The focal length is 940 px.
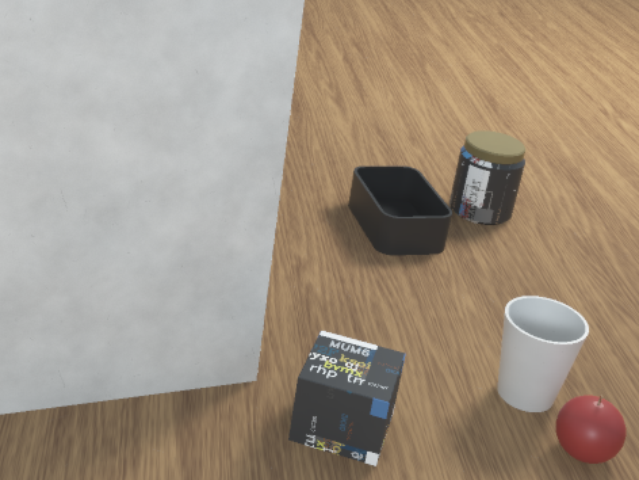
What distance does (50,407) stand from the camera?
2.814ft

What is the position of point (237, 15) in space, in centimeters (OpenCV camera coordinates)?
(-6.5, -17.7, 73.3)

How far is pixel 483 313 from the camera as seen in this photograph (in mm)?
1095

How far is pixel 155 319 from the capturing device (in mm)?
851

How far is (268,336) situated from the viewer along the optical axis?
999 mm

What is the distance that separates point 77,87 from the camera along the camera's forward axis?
715mm

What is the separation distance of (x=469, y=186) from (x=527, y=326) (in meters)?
0.34

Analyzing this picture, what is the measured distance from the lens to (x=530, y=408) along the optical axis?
94.6 cm

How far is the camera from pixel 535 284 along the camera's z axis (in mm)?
1171

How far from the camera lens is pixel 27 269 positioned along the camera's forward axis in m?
0.78

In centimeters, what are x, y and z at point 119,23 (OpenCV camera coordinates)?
(-15.1, -16.3, 70.2)

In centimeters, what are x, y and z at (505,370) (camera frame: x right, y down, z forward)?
(18.4, 12.9, 94.3)

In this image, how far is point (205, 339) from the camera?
88.3cm
